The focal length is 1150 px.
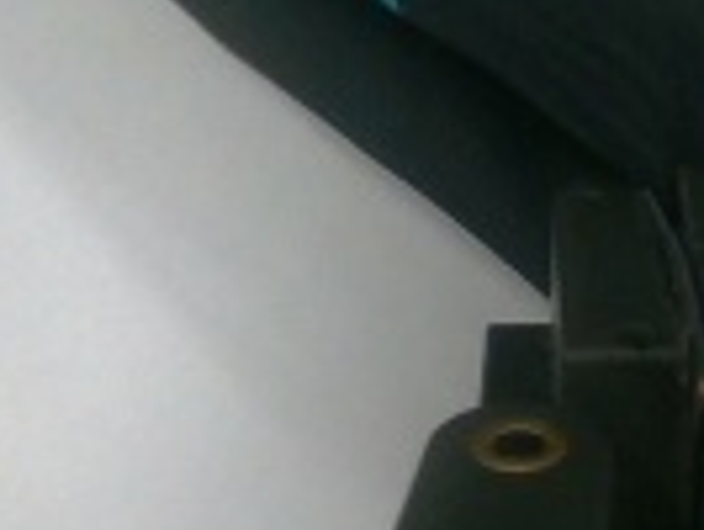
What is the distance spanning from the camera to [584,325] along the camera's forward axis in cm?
7.9

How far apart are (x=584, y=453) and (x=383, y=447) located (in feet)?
0.243

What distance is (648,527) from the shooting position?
0.077 metres

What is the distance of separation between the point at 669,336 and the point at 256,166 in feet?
0.292

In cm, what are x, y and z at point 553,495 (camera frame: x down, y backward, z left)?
(1.3, -6.7, -1.2)

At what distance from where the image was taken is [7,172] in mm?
160

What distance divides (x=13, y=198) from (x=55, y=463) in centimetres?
3.6

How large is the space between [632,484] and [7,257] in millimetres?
102

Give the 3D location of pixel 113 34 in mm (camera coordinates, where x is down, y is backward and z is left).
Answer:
(-32, -166, 32)

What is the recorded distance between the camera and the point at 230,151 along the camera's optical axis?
0.158m

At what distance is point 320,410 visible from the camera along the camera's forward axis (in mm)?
145

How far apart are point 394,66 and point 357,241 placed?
23 millimetres

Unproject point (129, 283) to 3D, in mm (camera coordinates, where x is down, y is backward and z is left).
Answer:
(2, -153, 27)

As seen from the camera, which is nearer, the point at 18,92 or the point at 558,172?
the point at 558,172

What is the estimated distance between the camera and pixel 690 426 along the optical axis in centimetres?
7.6

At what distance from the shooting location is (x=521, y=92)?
0.141 m

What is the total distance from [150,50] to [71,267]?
0.033 metres

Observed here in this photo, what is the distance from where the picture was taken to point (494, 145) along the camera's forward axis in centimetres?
14.1

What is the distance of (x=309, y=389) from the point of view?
0.480 feet
